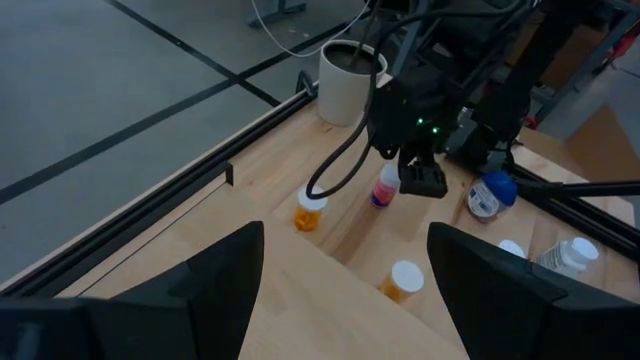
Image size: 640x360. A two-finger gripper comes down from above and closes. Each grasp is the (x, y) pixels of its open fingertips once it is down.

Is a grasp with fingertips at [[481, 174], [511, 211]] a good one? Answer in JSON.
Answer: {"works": true}

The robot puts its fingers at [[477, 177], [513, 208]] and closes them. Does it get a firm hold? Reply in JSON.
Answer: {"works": true}

